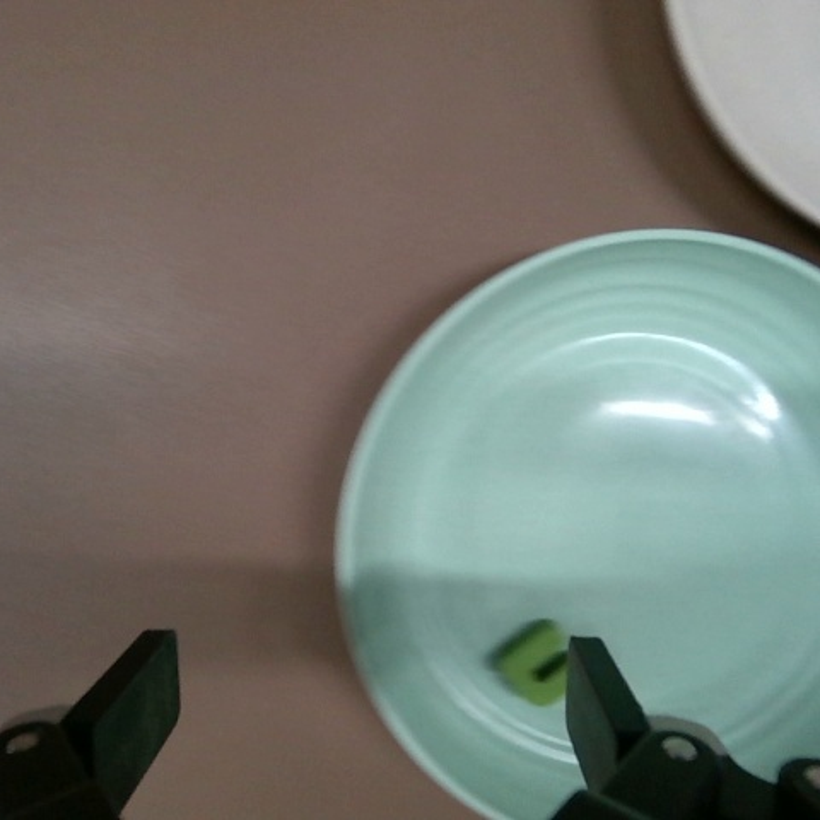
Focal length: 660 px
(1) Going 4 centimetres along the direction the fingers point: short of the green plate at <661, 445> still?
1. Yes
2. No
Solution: 1
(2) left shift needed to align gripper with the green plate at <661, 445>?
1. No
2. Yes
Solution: 1
